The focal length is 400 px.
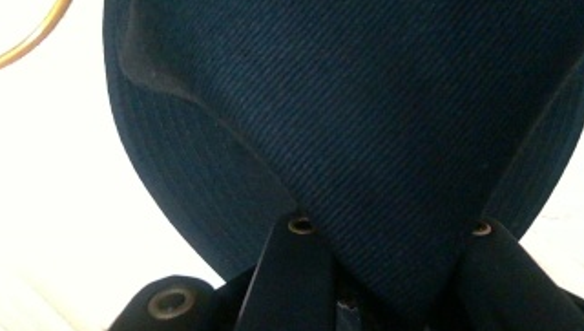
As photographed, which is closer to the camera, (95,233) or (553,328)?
(553,328)

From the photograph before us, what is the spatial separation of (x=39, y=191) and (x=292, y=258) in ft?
0.693

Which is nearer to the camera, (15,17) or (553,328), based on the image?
(553,328)

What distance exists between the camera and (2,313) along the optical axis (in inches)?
9.47

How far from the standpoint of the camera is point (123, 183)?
22.6 cm

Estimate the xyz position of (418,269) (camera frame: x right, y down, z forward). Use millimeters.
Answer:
(23, 19, 72)

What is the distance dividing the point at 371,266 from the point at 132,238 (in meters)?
0.187

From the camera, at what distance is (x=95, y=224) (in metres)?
0.230

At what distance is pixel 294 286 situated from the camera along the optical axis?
0.212 feet

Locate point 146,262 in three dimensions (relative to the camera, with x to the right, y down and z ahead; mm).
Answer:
(-80, 53, 230)

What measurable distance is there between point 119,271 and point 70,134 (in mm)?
80

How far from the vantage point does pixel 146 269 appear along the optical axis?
0.755 feet

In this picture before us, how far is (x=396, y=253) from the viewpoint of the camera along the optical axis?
0.073 m

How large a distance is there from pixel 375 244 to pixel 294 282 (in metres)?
0.017

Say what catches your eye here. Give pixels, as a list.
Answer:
- dark hat [369, 99]

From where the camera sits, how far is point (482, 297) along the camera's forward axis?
0.060 m

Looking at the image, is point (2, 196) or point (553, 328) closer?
point (553, 328)

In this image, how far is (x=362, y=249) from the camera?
0.074 meters
